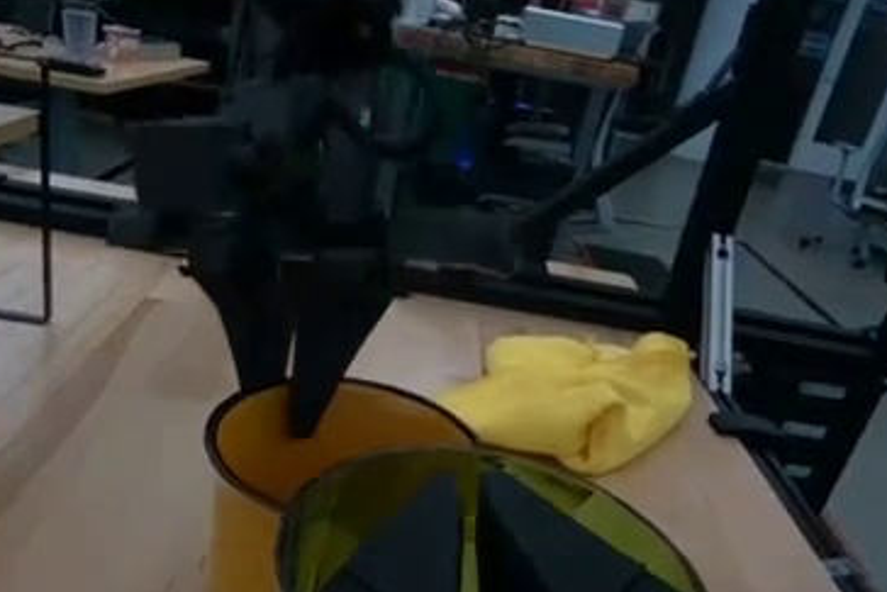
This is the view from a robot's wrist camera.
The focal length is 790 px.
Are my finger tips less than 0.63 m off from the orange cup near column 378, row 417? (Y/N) Y
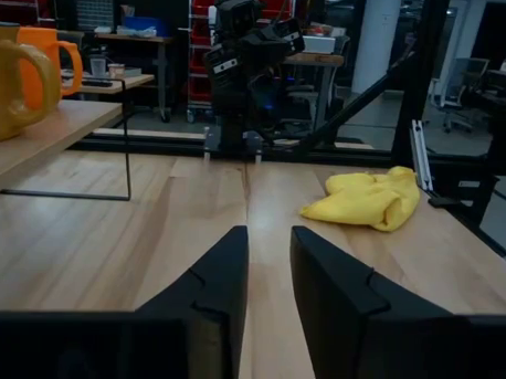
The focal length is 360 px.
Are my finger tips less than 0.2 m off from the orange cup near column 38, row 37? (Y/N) N
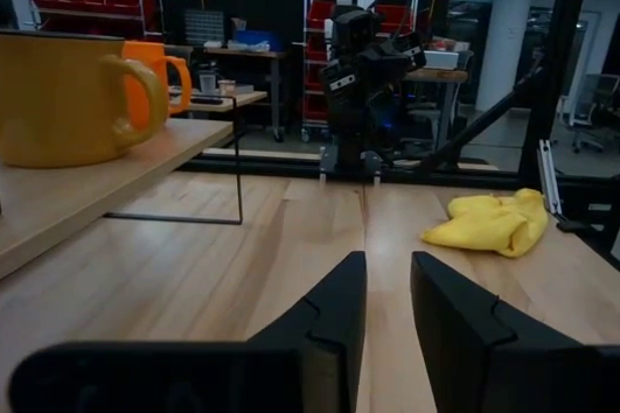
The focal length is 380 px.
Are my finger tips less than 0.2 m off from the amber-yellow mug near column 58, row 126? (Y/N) N
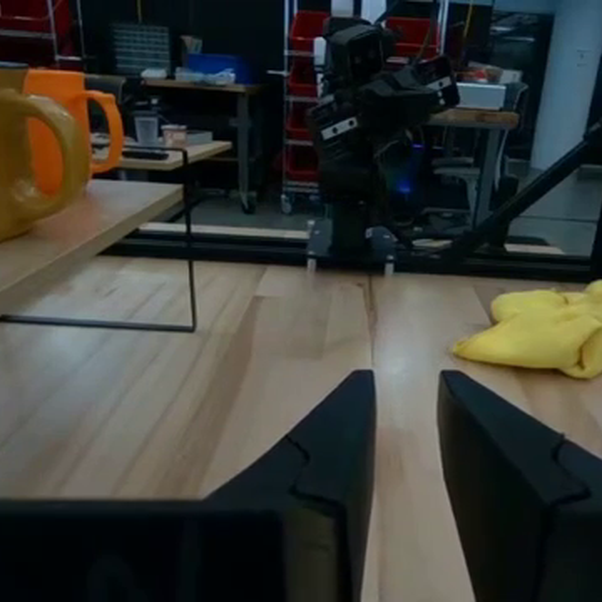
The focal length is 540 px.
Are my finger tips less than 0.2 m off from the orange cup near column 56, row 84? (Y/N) N
